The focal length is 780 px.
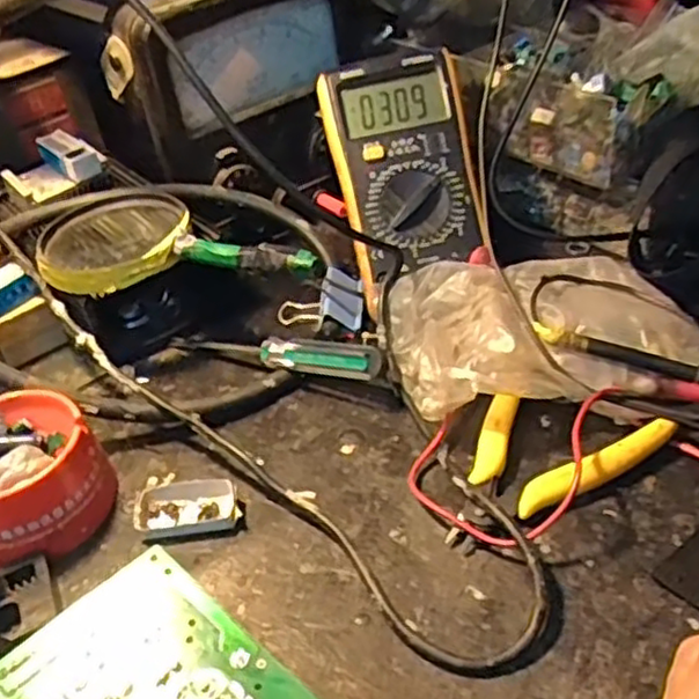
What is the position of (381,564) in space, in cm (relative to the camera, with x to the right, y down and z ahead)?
(1.4, 9.6, 35.4)

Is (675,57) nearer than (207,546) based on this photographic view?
No

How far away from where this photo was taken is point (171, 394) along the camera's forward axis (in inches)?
18.36

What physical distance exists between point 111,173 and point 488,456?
0.344 meters

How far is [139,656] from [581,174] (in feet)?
1.252

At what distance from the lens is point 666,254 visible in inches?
20.39

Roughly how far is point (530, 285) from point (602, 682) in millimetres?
214

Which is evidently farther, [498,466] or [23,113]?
[23,113]

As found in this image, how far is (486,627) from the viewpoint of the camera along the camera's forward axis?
32.6 cm

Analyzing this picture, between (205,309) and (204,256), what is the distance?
0.288ft

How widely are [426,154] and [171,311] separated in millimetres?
196

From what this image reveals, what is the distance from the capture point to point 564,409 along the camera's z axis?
1.324ft

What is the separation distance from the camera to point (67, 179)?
0.551m

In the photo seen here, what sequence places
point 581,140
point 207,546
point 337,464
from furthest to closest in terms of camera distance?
point 581,140 > point 337,464 > point 207,546

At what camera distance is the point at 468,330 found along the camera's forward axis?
429 millimetres

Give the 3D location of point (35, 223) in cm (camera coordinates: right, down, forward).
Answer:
(-21.4, -8.6, 51.8)

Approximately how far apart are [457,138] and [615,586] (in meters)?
0.285

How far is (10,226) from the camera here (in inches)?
20.18

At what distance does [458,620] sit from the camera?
330mm

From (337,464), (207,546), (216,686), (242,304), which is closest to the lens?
(216,686)

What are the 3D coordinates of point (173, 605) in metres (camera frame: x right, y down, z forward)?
(-0.068, 0.099, 0.296)

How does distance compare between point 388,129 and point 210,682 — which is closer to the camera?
point 210,682

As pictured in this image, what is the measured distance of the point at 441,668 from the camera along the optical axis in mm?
312
